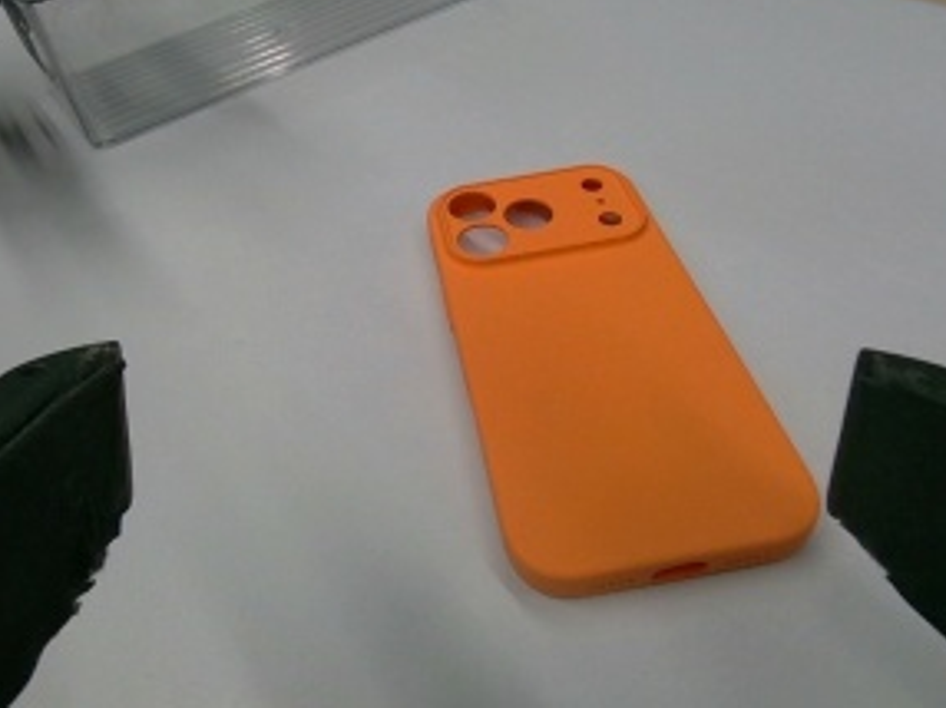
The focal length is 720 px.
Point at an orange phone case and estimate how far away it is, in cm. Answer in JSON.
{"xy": [653, 484], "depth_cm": 17.2}
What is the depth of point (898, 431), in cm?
8.1
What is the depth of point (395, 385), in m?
0.219
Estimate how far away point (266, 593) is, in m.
0.177
